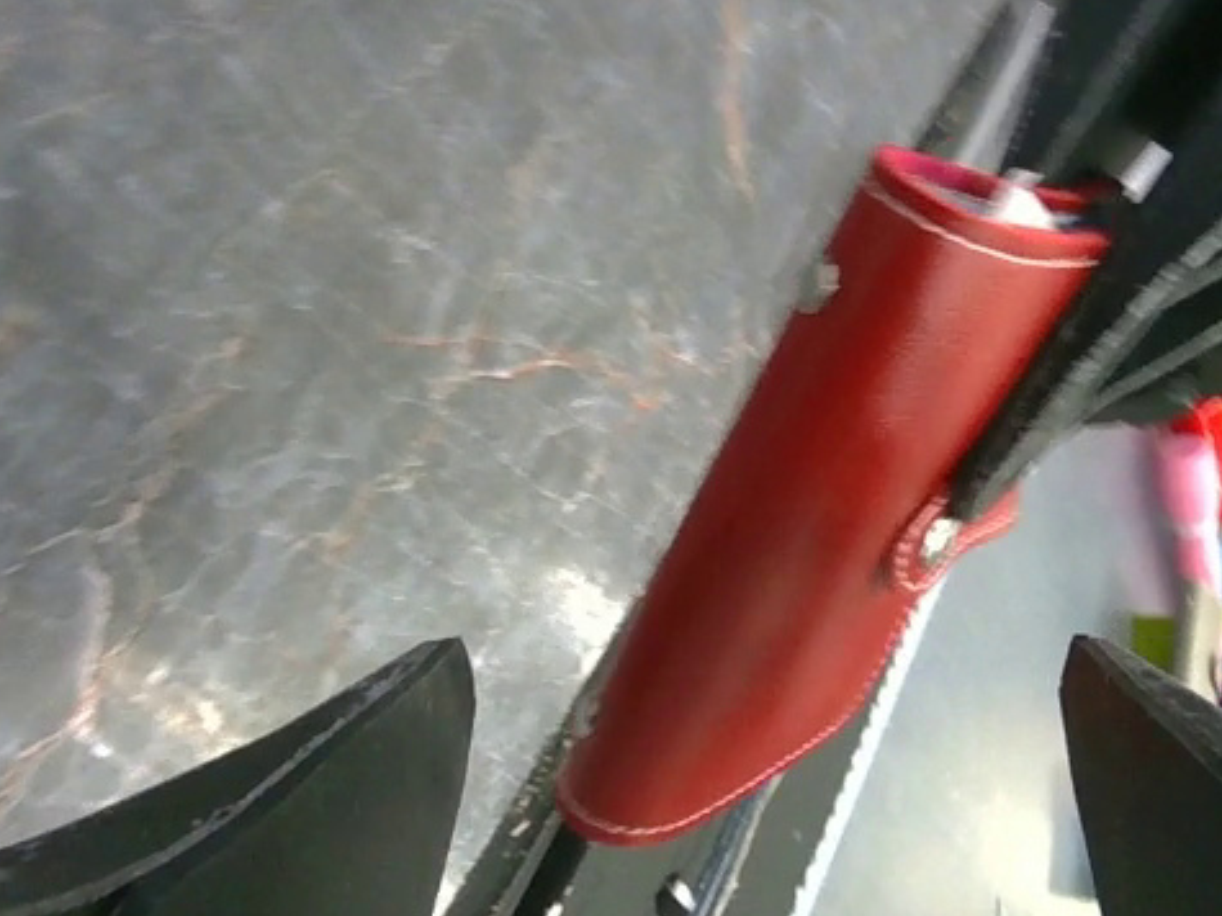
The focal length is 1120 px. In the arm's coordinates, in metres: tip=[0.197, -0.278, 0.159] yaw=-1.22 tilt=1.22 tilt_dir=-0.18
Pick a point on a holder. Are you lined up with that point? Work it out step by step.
Holder: at (806, 564)
Spot straight below the gripper: (756, 653)
Error right in the picture ≈ -0.002 m
Error up in the picture ≈ 0.012 m
Picture right, in the arm's axes = (cos(yaw), sin(yaw)) = (cos(-1.22), sin(-1.22)) = (0.344, -0.939)
Picture up, in the arm's axes = (-sin(yaw), cos(yaw)) = (0.939, 0.344)
Move = error right × picture right + error up × picture up = -0.002 × (0.344, -0.939) + 0.012 × (0.939, 0.344) = (0.011, 0.006) m
New position = tip + move = (0.197, -0.278) + (0.011, 0.006) = (0.208, -0.272) m
Distance to move = √(0.011² + 0.006²) = 0.013 m
Lined up (within 0.02 m)? 0.013 < 0.02, so yes
